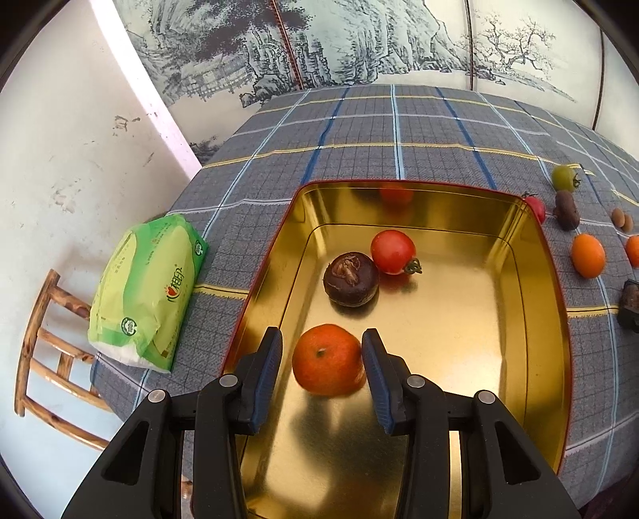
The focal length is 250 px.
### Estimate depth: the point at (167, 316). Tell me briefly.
The point at (167, 316) lies at roughly 0.165 meters from the camera.

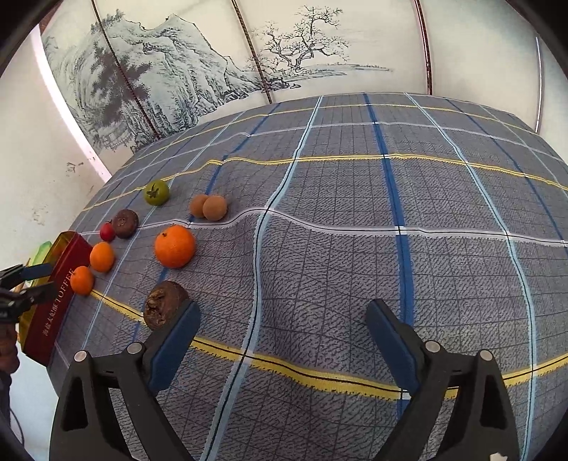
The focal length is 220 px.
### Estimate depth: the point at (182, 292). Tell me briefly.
The point at (182, 292) lies at roughly 0.142 meters from the camera.

